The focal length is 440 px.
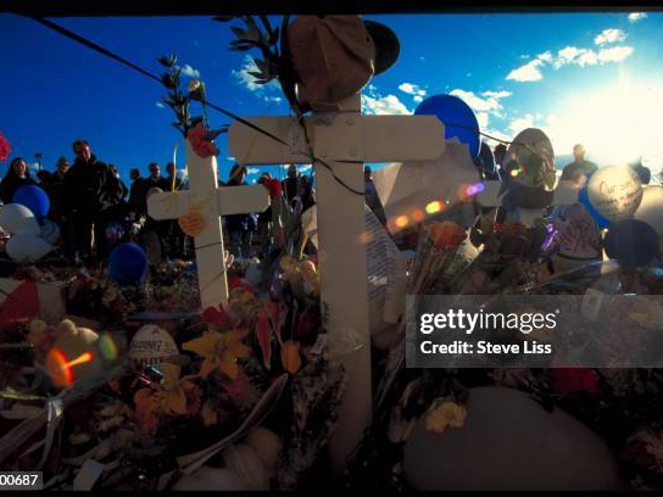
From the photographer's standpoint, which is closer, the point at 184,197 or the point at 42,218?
the point at 184,197

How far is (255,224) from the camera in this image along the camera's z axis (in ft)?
24.9

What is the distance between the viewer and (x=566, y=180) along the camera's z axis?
4.37m

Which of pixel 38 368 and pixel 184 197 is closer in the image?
pixel 38 368

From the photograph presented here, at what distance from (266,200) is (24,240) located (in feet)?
11.7

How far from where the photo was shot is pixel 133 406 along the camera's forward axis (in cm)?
152

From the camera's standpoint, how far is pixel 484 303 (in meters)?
1.49

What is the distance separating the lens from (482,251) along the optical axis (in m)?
1.70

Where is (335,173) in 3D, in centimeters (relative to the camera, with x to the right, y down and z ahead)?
(2, -26, 152)

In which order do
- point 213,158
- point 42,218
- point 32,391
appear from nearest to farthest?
point 32,391
point 213,158
point 42,218

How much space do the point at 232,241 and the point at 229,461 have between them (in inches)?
225

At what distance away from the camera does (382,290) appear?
169 centimetres

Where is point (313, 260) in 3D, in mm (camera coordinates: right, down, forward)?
(-94, 61, 2330)

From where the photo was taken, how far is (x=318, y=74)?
1415 millimetres

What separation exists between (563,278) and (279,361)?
3.85 feet

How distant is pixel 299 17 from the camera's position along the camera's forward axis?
4.65 feet

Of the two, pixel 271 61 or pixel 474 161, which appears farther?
pixel 474 161

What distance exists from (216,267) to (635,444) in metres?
1.96

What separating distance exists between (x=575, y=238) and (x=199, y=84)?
247 cm

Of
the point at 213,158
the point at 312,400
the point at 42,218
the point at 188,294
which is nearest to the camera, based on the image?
the point at 312,400

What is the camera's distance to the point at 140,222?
260 inches

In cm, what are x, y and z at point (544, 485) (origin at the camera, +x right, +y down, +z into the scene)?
(60, 67, 122)

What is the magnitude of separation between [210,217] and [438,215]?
124 centimetres
